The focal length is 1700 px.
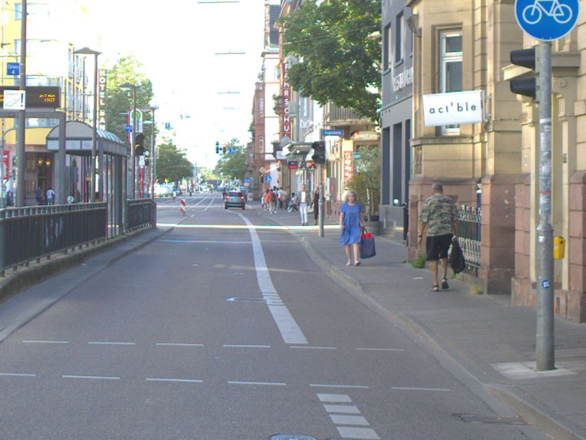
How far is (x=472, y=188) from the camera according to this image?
110ft

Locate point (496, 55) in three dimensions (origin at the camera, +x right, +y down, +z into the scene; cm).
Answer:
(392, -314, 3281)

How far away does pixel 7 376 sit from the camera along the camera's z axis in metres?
13.5

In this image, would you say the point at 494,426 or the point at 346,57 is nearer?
the point at 494,426

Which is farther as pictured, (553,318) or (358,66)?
(358,66)

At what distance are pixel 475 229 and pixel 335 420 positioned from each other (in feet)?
59.8

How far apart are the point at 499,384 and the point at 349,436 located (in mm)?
4627

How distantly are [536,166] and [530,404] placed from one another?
13.8 metres

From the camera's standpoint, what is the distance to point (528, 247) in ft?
79.0

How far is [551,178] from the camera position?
22652mm

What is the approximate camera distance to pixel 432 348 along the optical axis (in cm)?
1904

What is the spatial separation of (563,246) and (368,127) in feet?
150

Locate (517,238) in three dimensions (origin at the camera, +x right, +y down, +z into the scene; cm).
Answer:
(348, 29, 2651)

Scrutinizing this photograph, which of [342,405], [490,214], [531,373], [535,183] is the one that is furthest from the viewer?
[490,214]

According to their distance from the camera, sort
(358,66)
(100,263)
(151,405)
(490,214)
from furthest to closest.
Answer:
(358,66) > (100,263) > (490,214) > (151,405)

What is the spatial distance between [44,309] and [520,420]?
1069cm

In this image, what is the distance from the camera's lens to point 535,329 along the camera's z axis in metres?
20.6

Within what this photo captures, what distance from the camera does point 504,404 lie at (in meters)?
13.7

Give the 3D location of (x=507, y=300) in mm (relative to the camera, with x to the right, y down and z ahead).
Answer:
(3322, 1236, 26475)

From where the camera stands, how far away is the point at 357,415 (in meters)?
12.1

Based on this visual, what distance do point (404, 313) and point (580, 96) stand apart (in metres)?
5.85

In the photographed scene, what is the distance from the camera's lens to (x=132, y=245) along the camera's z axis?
45.4 m

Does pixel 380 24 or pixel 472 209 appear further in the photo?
pixel 380 24
